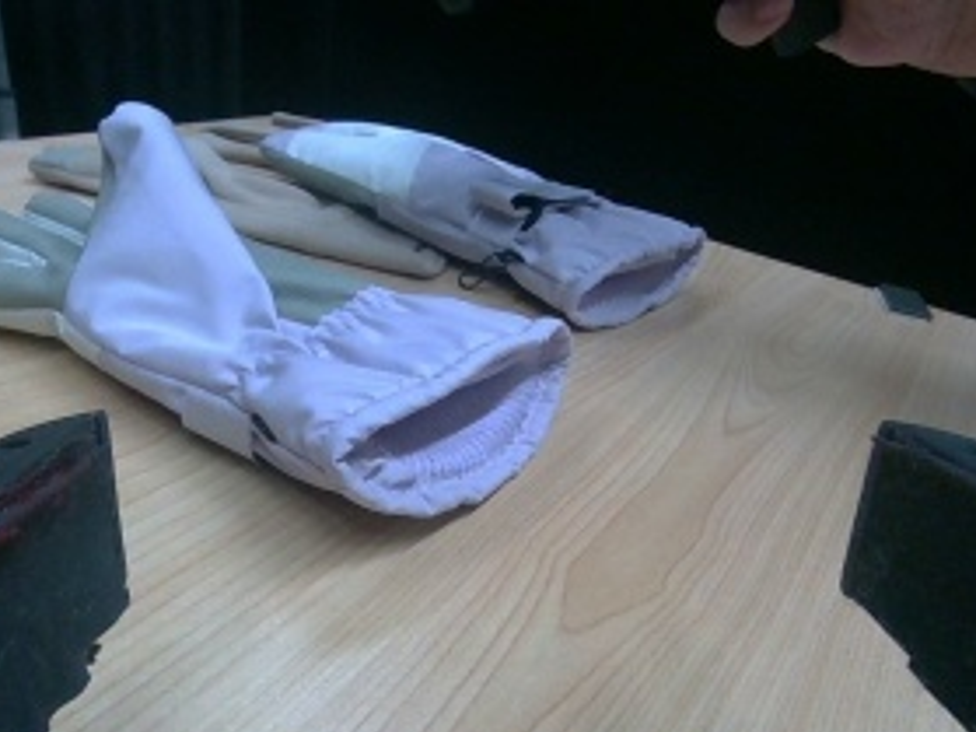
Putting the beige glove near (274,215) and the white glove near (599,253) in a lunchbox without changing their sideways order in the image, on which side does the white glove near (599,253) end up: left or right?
right
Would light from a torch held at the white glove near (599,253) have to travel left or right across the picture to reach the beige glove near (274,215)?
left
